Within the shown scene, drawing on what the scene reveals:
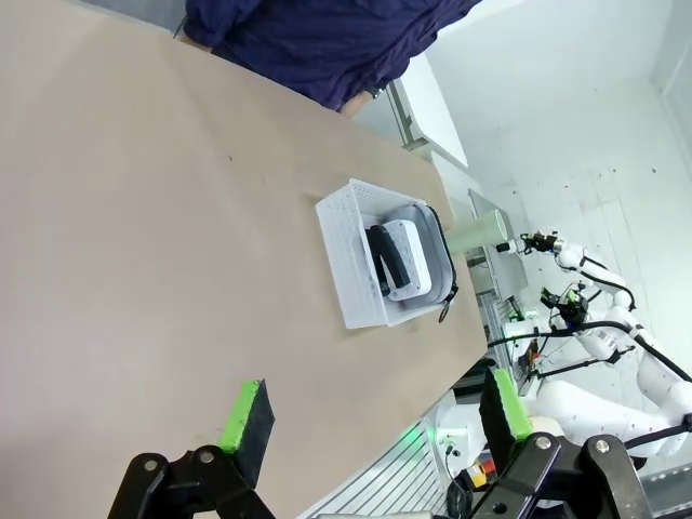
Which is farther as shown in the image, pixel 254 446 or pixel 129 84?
pixel 129 84

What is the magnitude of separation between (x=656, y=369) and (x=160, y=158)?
1101 mm

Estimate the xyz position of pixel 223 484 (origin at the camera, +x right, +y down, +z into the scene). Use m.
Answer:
(-0.032, 0.057, 0.087)

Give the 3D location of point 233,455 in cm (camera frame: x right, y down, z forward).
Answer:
(-3.3, 5.5, 10.1)

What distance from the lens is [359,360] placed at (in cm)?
56.2

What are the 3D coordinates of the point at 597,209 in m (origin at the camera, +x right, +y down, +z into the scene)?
(2.059, -0.460, 2.741)

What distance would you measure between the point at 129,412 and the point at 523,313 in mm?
2507

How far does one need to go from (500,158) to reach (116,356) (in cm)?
347.5

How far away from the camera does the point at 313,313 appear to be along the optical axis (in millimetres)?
509

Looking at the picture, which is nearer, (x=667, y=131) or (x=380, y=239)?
(x=380, y=239)

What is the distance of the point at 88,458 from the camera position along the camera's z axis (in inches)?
9.00

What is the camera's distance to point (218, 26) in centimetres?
54.6

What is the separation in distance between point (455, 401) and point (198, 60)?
1053 mm

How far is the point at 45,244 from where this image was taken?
250 mm

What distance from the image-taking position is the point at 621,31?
6.188 ft

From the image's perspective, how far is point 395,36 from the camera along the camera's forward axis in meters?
0.599

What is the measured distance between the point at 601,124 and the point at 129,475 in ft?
11.777

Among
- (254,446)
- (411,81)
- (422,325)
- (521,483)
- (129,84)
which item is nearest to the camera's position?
(521,483)

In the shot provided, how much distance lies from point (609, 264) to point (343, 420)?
10.103ft

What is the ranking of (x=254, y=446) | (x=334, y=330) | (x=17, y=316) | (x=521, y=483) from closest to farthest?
(x=521, y=483), (x=254, y=446), (x=17, y=316), (x=334, y=330)

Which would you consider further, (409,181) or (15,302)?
(409,181)

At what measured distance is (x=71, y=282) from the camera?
10.38 inches

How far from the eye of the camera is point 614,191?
2.642 meters
